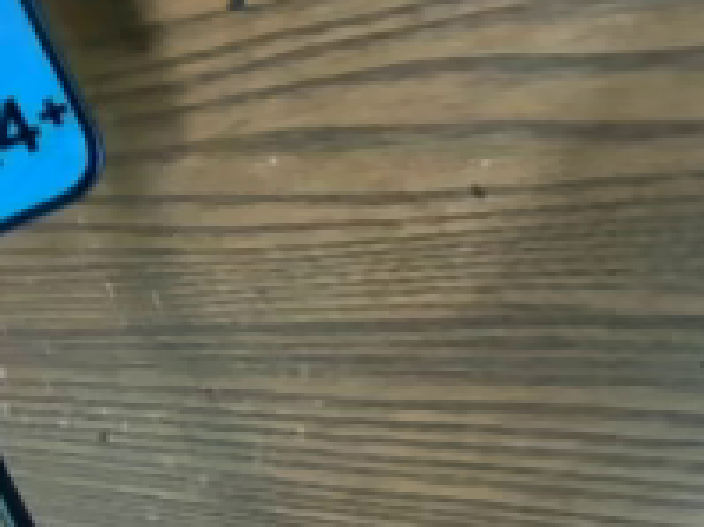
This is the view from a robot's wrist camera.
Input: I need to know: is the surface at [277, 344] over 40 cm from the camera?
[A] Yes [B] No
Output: B
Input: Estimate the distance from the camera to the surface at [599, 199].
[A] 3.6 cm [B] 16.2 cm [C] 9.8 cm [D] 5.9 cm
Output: B
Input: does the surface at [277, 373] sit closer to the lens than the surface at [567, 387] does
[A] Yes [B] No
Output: B
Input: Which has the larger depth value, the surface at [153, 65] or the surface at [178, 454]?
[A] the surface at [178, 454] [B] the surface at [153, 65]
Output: A
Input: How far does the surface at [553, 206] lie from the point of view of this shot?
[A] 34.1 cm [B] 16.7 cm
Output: B
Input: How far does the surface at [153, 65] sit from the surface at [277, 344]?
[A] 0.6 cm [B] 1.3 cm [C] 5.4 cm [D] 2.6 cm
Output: C
